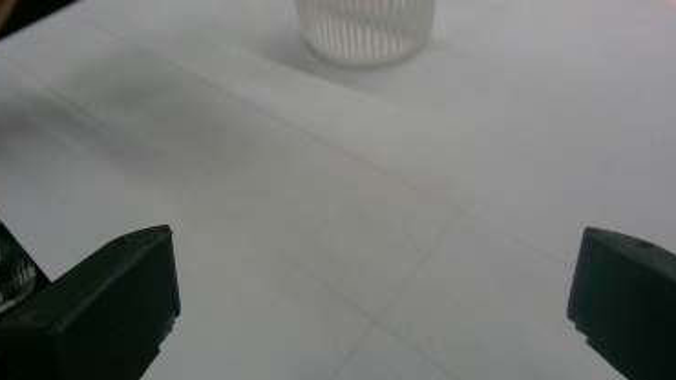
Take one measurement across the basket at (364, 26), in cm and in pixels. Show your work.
True span ≈ 11.3 cm
Opposite edges: (302, 33), (430, 33)
Span in pixels = 430 - 302 = 128 px
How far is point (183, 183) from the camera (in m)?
0.310
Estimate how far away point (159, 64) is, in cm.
41.7
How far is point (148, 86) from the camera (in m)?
0.396
